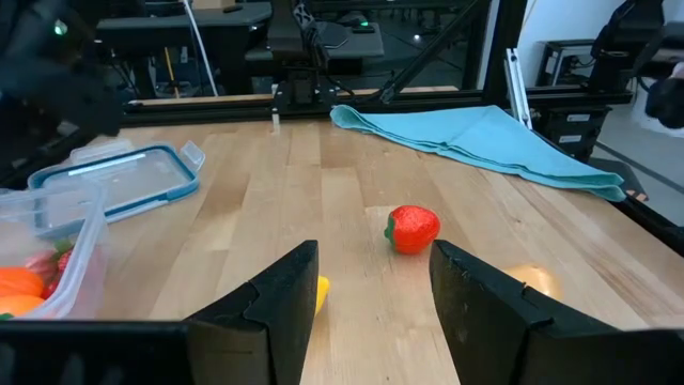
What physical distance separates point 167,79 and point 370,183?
89.94 inches

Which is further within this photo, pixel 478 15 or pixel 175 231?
pixel 478 15

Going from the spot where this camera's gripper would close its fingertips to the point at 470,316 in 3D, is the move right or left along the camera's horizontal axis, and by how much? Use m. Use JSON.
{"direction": "right", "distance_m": 0.018}

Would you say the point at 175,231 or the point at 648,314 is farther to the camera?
the point at 175,231

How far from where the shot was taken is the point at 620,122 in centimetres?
300.5

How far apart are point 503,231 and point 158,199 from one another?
0.382 metres

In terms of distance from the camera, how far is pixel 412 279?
295 mm

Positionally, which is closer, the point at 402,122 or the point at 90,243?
the point at 90,243

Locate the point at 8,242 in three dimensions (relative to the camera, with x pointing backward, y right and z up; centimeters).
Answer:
(-34.6, -34.0, -4.6)

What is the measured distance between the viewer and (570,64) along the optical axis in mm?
3086

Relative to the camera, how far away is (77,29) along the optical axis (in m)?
0.241

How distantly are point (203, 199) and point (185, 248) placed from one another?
91 millimetres

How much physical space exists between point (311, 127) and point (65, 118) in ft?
1.345

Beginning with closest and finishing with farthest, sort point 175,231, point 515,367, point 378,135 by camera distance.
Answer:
point 515,367 → point 175,231 → point 378,135

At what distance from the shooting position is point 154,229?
36.2 centimetres

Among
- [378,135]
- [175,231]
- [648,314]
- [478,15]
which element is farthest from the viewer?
[478,15]

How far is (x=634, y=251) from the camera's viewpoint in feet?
1.050

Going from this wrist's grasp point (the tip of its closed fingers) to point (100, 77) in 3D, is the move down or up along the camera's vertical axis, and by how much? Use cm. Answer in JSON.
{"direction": "up", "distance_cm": 9.7}

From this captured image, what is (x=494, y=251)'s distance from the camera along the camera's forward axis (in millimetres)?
324

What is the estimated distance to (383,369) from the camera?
22.7cm

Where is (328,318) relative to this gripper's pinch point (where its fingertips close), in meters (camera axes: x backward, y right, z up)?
(-0.153, -0.023, -0.073)

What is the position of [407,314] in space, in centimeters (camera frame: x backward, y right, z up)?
(-26.4, 4.8, -9.1)

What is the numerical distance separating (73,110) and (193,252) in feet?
0.527

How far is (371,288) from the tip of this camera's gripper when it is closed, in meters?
0.188

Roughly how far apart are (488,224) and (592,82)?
0.545m

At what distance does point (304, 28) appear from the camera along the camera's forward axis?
55.2 centimetres

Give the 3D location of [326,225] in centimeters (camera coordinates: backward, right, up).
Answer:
(-36.3, -2.0, -3.0)
